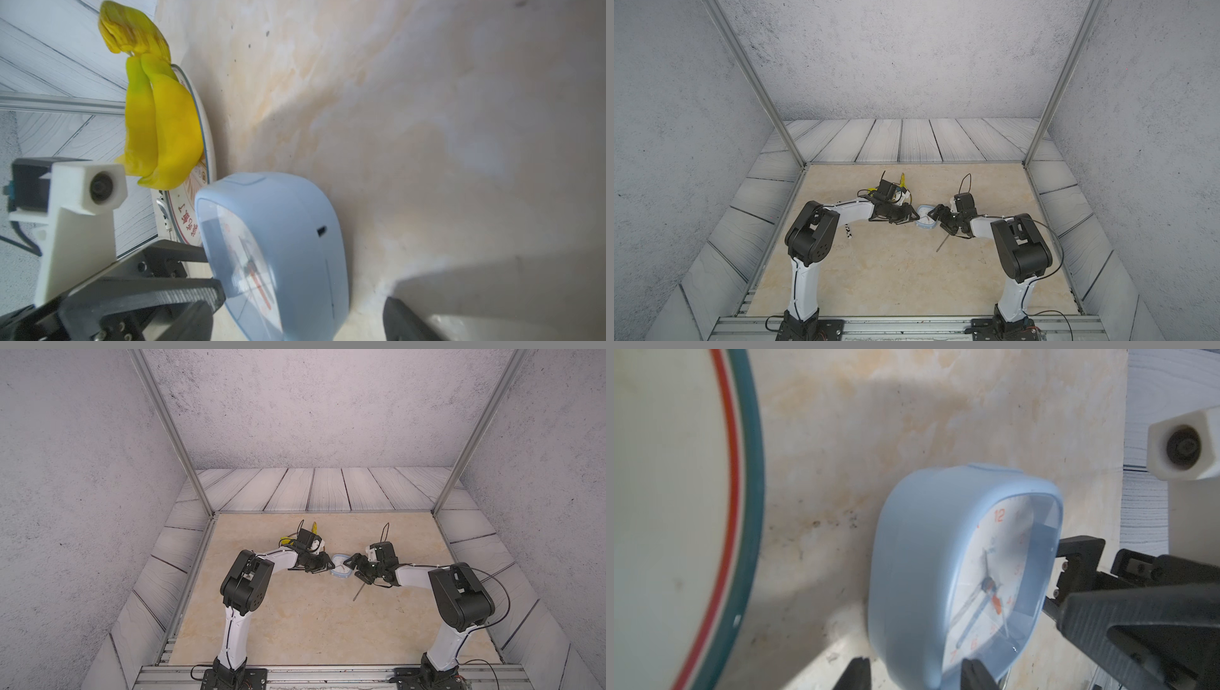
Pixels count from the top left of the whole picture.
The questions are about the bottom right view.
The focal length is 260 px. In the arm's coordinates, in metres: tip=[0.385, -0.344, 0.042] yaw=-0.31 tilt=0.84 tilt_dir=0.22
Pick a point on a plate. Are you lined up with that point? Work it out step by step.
Plate: at (751, 472)
Spot straight below the gripper: (907, 665)
Gap right in the image ≈ -0.043 m
Gap up in the image ≈ 0.064 m
Image right, in the arm's axes = (cos(yaw), sin(yaw)) = (cos(-0.31), sin(-0.31)) = (0.952, -0.305)
Image up, in the arm's axes = (-sin(yaw), cos(yaw)) = (0.305, 0.952)
Move = gap right × image right + gap up × image up = -0.043 × (0.952, -0.305) + 0.064 × (0.305, 0.952) = (-0.021, 0.074) m
Target = tip + move = (0.385, -0.344) + (-0.021, 0.074) = (0.364, -0.270) m
Distance to move = √((-0.021)² + 0.074²) = 0.077 m
Lined up (within 0.02 m)? 0.077 ≥ 0.02, so no
